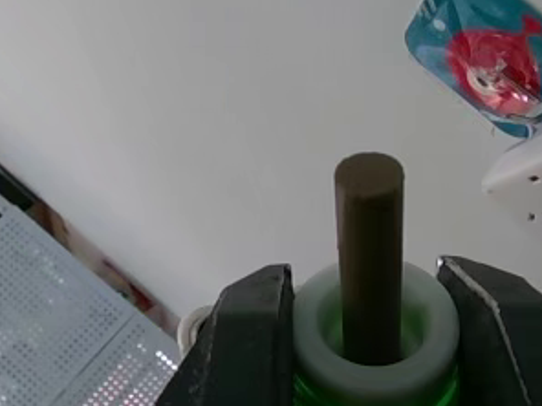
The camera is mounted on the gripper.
**Question:** How far do you reckon pixel [279, 6] is from pixel [444, 101]?
A. 3.8 inches
B. 2.2 inches
C. 6.5 inches
**Answer:** A

**Question:** Pixel [279, 6] closer than 27 inches to the lens?
A. Yes
B. No
**Answer:** A

**Question:** Find the distance between pixel [444, 101] and the camera.
A. 25.2 inches
B. 12.2 inches
**Answer:** B

**Question:** Looking at this photo, is pixel [282, 19] or pixel [493, 337] farther from where the picture was taken?
A. pixel [282, 19]
B. pixel [493, 337]
**Answer:** A

**Question:** Where along the depth axis is pixel [352, 295], counting from the camera?
A. 3.2 inches
B. 7.0 inches
**Answer:** A

